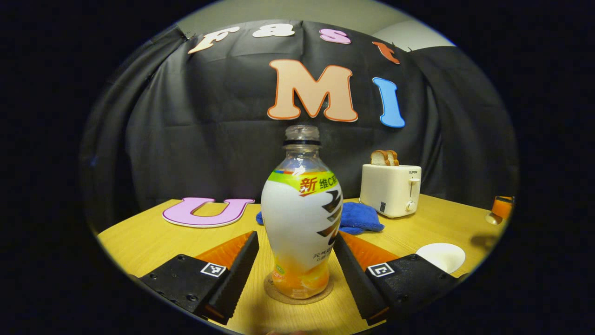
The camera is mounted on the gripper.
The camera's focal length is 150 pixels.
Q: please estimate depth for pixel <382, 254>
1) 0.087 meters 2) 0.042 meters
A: 1)
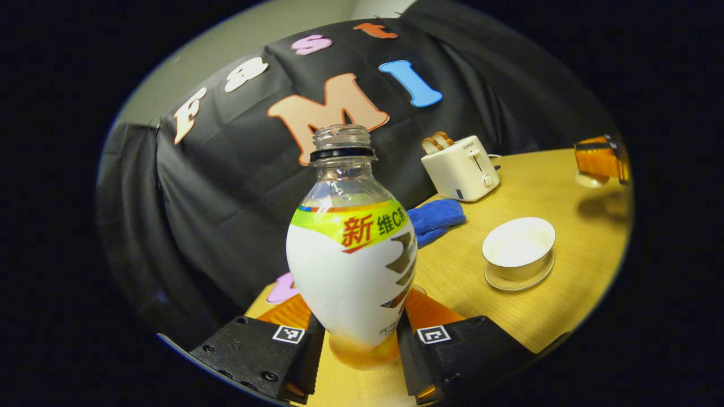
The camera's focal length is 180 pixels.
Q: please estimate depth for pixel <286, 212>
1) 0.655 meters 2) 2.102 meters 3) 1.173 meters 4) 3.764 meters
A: 1)
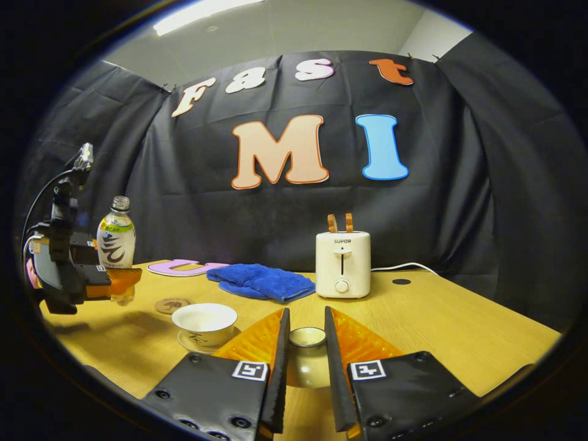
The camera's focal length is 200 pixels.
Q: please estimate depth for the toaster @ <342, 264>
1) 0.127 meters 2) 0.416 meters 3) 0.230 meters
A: 2)
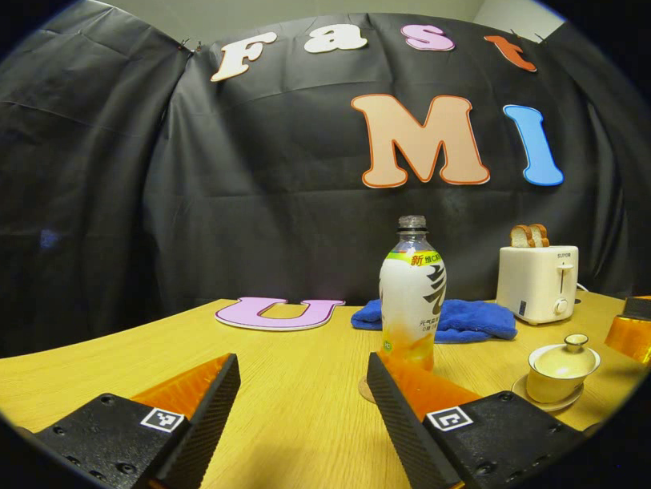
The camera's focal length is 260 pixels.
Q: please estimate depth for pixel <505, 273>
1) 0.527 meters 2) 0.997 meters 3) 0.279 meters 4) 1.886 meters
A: 1)
